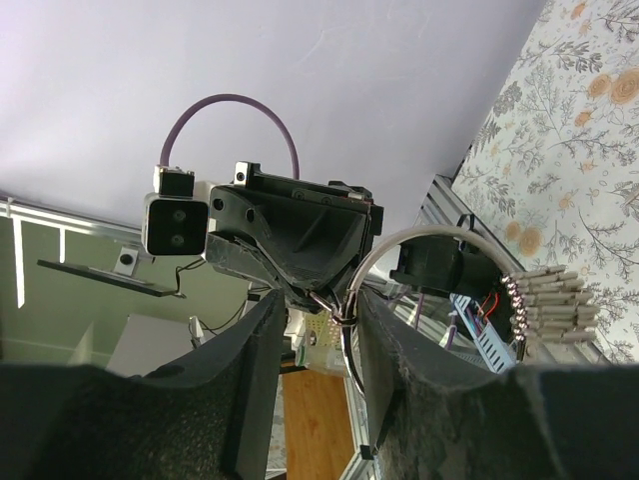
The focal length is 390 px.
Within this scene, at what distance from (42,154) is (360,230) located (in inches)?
29.72

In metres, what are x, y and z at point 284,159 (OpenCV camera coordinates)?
(-0.076, -0.165, 0.760)

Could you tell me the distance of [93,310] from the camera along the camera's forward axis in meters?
2.565

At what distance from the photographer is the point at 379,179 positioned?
0.800m

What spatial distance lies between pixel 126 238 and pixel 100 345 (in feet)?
7.727

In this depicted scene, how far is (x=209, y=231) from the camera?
0.920 ft

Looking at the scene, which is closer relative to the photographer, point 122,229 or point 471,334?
point 471,334

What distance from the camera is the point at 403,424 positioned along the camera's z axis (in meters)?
0.061

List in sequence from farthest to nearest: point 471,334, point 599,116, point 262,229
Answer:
point 471,334 > point 599,116 > point 262,229

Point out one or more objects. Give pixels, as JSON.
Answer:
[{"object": "keyring", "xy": [429, 232]}]

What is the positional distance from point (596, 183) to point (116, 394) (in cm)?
52.0

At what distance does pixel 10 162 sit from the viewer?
723 millimetres

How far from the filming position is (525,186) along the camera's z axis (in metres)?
0.544

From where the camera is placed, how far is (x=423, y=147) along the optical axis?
77.0cm

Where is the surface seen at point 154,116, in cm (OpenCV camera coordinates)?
(-30.4, -23.1, 70.0)

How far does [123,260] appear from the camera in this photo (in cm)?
80.6

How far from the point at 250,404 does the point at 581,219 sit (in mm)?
483

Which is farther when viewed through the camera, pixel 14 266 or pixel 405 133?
pixel 14 266
